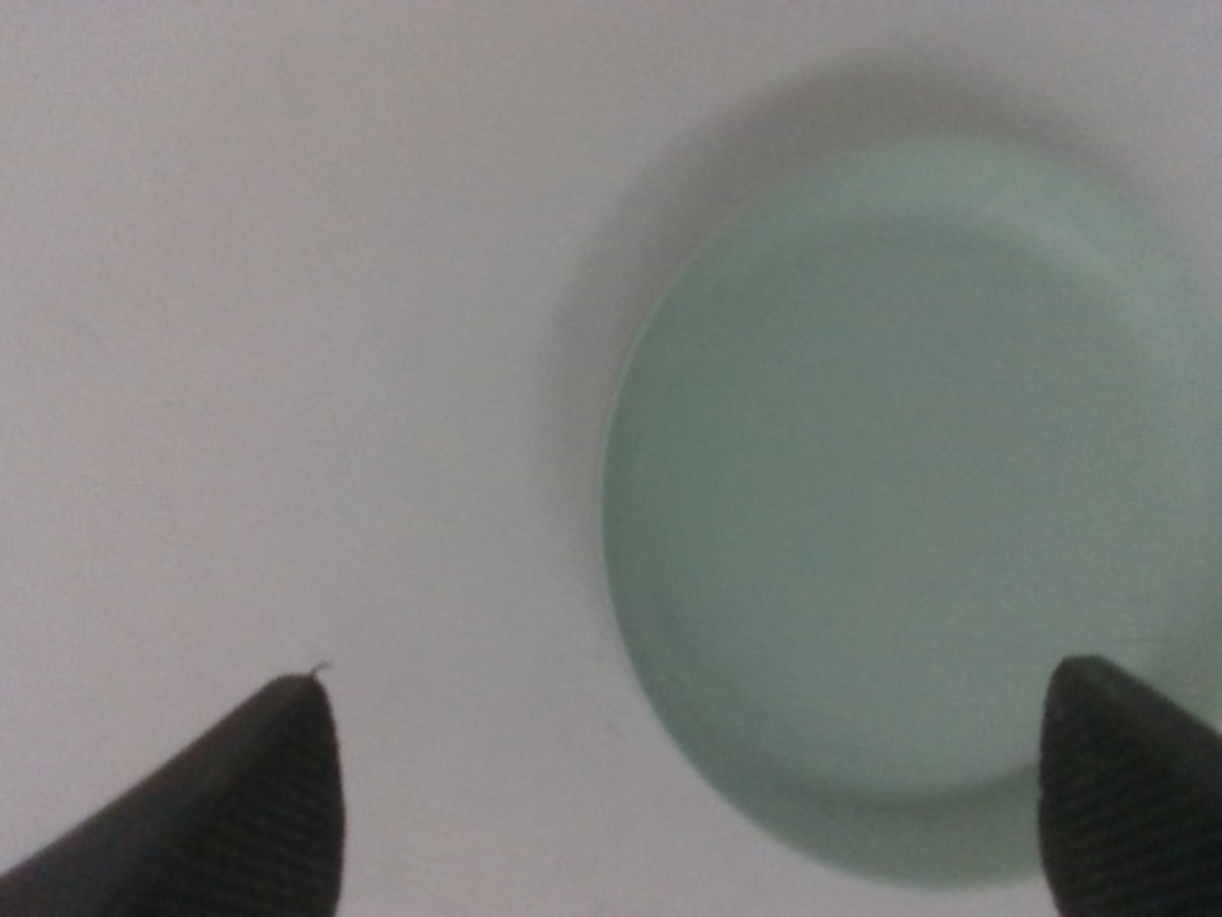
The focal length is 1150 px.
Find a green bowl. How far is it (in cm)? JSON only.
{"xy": [930, 510], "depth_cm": 31.4}
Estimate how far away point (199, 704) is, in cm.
27.4
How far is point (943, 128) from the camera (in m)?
0.326
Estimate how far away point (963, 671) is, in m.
0.312
